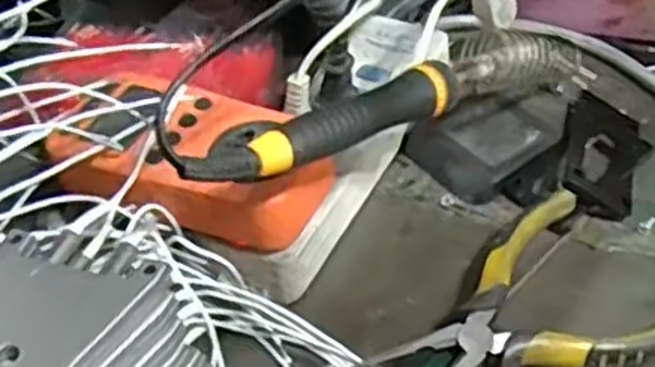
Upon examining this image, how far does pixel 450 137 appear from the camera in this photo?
0.474m

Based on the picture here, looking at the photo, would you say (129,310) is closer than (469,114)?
Yes

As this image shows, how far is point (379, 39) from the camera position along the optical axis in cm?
52.5

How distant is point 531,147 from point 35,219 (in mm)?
256

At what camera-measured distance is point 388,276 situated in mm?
428

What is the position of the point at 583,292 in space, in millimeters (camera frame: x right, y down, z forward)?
(125, 54, 409)

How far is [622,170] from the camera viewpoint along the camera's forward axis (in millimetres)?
451

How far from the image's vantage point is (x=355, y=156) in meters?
0.439

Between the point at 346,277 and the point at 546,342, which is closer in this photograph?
the point at 546,342

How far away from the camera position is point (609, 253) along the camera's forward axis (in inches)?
16.66

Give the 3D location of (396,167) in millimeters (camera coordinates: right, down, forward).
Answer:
(39, -9, 479)

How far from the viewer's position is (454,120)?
482 millimetres

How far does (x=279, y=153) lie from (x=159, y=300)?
72mm

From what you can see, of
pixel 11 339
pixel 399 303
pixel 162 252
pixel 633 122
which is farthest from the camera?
pixel 633 122

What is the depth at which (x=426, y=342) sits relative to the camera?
1.210ft

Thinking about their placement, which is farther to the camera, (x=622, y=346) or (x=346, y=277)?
(x=346, y=277)

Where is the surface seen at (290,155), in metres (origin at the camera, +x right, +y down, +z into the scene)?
(-0.014, -0.011, 0.330)

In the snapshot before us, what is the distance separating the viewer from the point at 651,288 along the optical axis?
1.339 feet

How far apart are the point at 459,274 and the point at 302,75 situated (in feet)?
0.414

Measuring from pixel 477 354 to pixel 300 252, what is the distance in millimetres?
95

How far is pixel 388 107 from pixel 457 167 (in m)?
0.112

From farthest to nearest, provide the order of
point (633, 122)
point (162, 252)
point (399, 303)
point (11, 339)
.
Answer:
point (633, 122), point (399, 303), point (162, 252), point (11, 339)

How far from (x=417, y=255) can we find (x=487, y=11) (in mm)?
155
